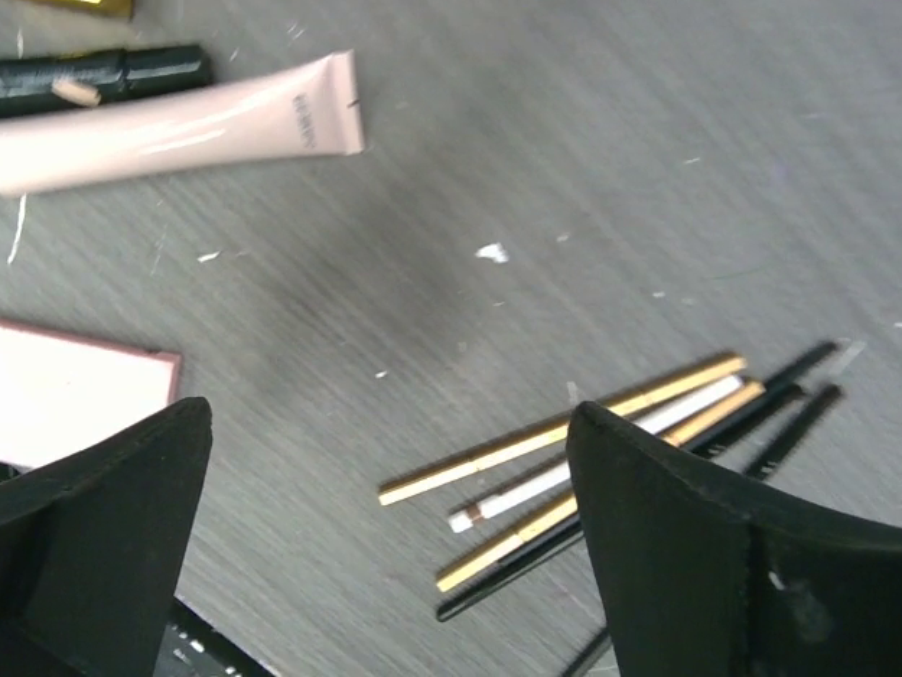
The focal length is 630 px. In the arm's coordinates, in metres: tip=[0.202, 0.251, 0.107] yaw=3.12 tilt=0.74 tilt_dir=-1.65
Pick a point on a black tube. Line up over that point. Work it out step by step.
Black tube: pixel (52, 74)
Where the gripper would land: (376, 351)
Gap right in the picture ~ -0.104 m
Gap up in the picture ~ 0.095 m
Picture right, in the arm's axes = (cos(yaw), sin(yaw)) = (cos(3.12), sin(3.12)) = (-1.000, 0.022)
Picture up, in the arm's axes = (-sin(yaw), cos(yaw)) = (-0.022, -1.000)
Move = gap right * picture right + gap up * picture up = -0.104 * (-1.000, 0.022) + 0.095 * (-0.022, -1.000) = (0.102, -0.097) m
Goal = tip + move = (0.202, 0.251) + (0.102, -0.097) = (0.304, 0.154) m
Length of the move = sqrt(0.102**2 + (-0.097)**2) = 0.141 m
Already lined up (within 0.02 m)? 0.141 >= 0.02, so no
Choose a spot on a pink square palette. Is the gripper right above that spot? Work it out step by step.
Pink square palette: pixel (65, 393)
Where the gripper would land: (376, 351)
Gap right in the picture ~ -0.115 m
Gap up in the picture ~ -0.013 m
Picture right, in the arm's axes = (cos(yaw), sin(yaw)) = (cos(3.12), sin(3.12)) = (-1.000, 0.022)
Picture up, in the arm's axes = (-sin(yaw), cos(yaw)) = (-0.022, -1.000)
Move = gap right * picture right + gap up * picture up = -0.115 * (-1.000, 0.022) + (-0.013) * (-0.022, -1.000) = (0.115, 0.010) m
Goal = tip + move = (0.202, 0.251) + (0.115, 0.010) = (0.317, 0.261) m
Length of the move = sqrt(0.115**2 + 0.010**2) = 0.115 m
Lined up (within 0.02 m)? 0.115 >= 0.02, so no
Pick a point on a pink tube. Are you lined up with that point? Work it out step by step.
Pink tube: pixel (168, 126)
Where the gripper would land: (376, 351)
Gap right in the picture ~ -0.068 m
Gap up in the picture ~ 0.079 m
Picture right, in the arm's axes = (cos(yaw), sin(yaw)) = (cos(3.12), sin(3.12)) = (-1.000, 0.022)
Picture up, in the arm's axes = (-sin(yaw), cos(yaw)) = (-0.022, -1.000)
Move = gap right * picture right + gap up * picture up = -0.068 * (-1.000, 0.022) + 0.079 * (-0.022, -1.000) = (0.066, -0.080) m
Goal = tip + move = (0.202, 0.251) + (0.066, -0.080) = (0.268, 0.171) m
Length of the move = sqrt(0.066**2 + (-0.080)**2) = 0.104 m
Lined up (within 0.02 m)? 0.104 >= 0.02, so no
